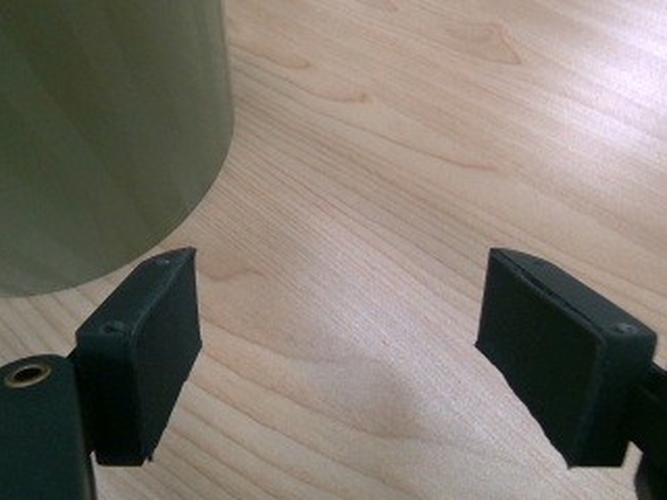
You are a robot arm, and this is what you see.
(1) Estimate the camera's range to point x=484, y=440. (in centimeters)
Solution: Approximately 15.1 cm.
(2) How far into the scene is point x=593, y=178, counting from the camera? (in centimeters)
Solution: Approximately 19.4 cm.
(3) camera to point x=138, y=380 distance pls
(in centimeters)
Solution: Approximately 6.6 cm.
